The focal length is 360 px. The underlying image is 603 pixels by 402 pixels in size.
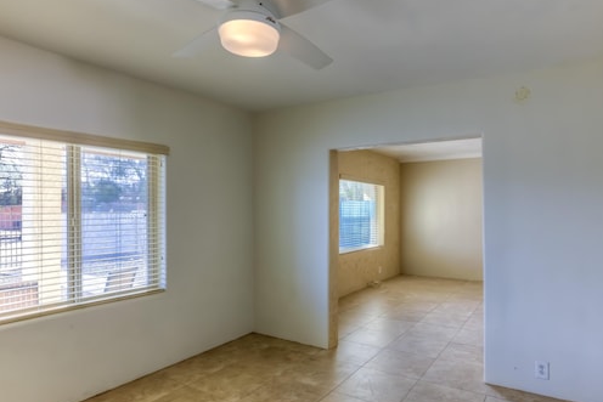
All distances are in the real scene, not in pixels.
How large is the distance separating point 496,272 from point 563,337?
63 cm

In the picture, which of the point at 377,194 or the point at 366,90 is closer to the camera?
the point at 366,90

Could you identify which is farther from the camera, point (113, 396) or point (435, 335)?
point (435, 335)

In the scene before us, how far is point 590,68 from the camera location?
2.48 m

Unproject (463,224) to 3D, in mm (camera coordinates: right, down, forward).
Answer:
(3309, 474, 7135)

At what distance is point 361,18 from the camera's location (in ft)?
6.91

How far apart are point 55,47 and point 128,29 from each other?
0.69 metres

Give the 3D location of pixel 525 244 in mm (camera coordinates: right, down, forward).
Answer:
(1745, 341, 2685)

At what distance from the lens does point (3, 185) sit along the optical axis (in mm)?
2523

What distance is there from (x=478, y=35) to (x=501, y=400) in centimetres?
258

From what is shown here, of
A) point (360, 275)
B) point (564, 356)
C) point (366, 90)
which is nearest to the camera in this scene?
point (564, 356)

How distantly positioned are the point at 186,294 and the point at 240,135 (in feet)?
5.84

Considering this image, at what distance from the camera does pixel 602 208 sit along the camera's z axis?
2.41 meters

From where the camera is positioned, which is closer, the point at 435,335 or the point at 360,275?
the point at 435,335

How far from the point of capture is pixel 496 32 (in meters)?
2.18

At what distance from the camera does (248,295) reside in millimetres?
4216

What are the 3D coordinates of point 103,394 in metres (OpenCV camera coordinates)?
(-1.52, 1.50, 2.90)

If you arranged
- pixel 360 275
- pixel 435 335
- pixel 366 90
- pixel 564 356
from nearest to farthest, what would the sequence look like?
pixel 564 356
pixel 366 90
pixel 435 335
pixel 360 275

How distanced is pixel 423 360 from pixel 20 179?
354 centimetres

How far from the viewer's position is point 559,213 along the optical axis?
8.39 ft

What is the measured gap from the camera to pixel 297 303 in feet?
12.9

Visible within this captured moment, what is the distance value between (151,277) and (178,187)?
2.77ft

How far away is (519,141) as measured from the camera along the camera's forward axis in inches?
108
